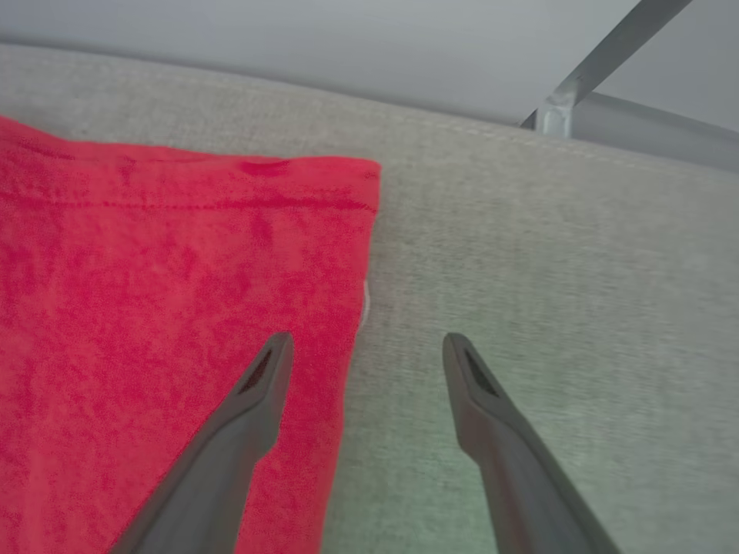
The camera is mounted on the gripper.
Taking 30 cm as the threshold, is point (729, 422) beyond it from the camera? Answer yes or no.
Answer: no
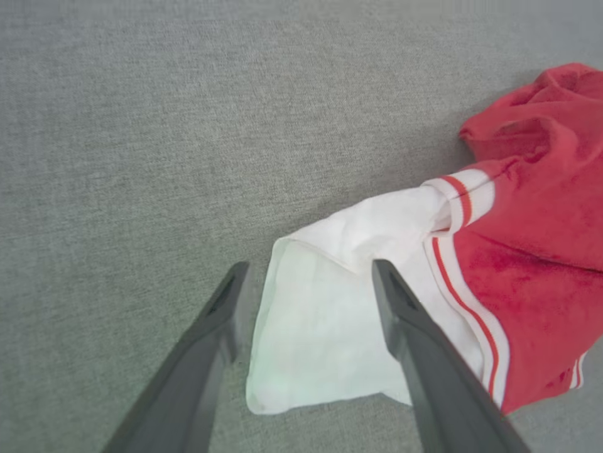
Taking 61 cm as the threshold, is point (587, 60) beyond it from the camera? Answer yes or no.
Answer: no
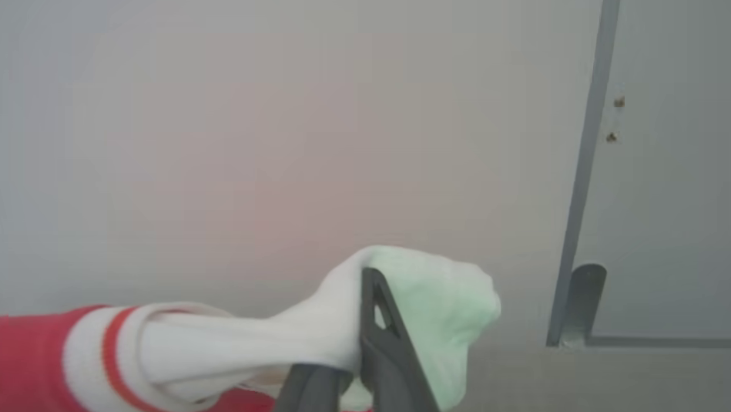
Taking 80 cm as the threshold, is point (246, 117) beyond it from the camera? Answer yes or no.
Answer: no
